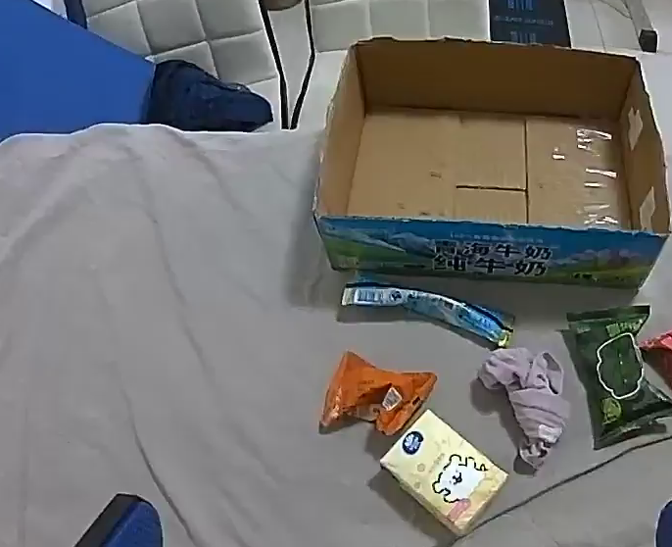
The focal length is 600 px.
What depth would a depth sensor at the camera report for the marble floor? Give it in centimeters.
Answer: I can't find the marble floor in this picture.
Camera-to-grey-covered table seen at (111, 342) range? Give it in centimeters.
Answer: around 56.1 centimetres
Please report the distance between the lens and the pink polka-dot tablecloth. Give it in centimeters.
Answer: I can't see the pink polka-dot tablecloth here.
Compare the depth of the spot at (523, 83) and the green packet; which is closer to the camera?
Answer: the green packet
What is the direct line distance between the orange packet seen at (372, 403) and the spot at (635, 166)? Give it in centimeters.
Answer: around 35.8 centimetres
